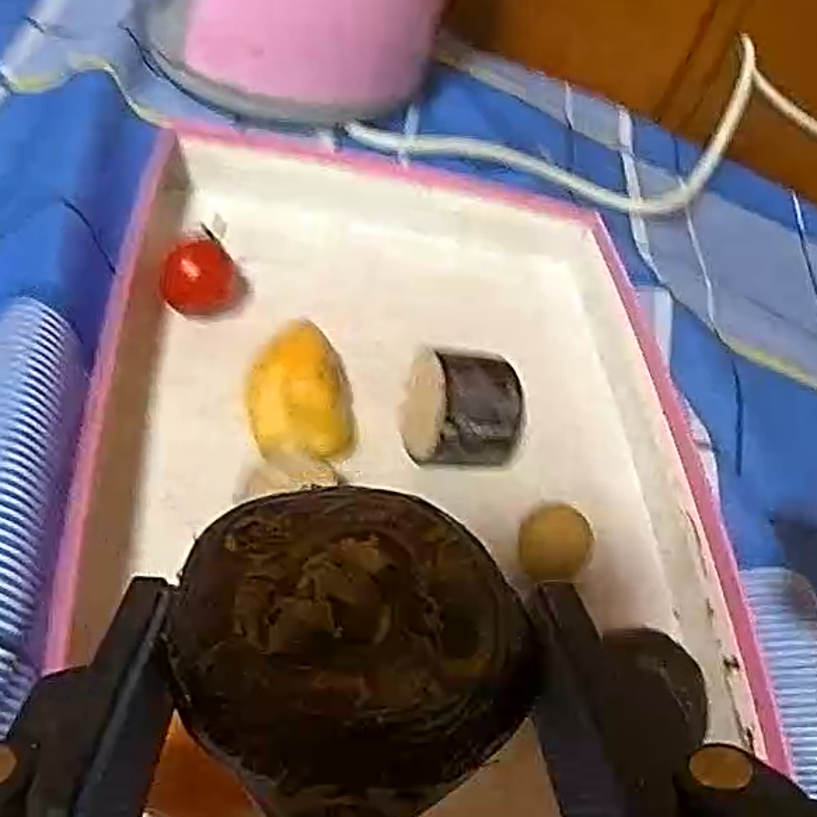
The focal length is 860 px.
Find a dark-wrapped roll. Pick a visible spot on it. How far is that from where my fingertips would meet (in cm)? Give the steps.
Where the fingertips would meet: at (348, 597), depth: about 13.1 cm
Dark-wrapped roll: at (465, 408), depth: about 25.1 cm
Ahead = object depth - fingertip depth = 25.1 - 13.1 = 12.0 cm
Right of the fingertips: about 3.4 cm
Down from the fingertips: about -2.4 cm
Distance = sqrt(ahead^2 + right^2 + down^2) = sqrt(12.0^2 + 3.4^2 + (-2.4)^2) = 12.7 cm
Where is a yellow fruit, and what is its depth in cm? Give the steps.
Pixel: (301, 394)
Opposite edges: (246, 416), (349, 388)
Apparent size = sqrt((349 - 246)^2 + (416 - 388)^2) = 107 px
Real size: about 3.1 cm
Depth = focal length * real size / apparent size = 860 * 3.1 / 107 = 24.9 cm
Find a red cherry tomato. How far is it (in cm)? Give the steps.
Pixel: (199, 275)
Opposite edges: (170, 250), (230, 311)
Apparent size = sqrt((230 - 170)^2 + (311 - 250)^2) = 86 px
Real size: about 2.8 cm
Depth = focal length * real size / apparent size = 860 * 2.8 / 86 = 28.0 cm
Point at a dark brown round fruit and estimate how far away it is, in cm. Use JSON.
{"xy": [351, 657], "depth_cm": 9.6}
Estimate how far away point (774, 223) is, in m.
0.495
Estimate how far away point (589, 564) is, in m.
0.262
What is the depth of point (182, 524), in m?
0.233
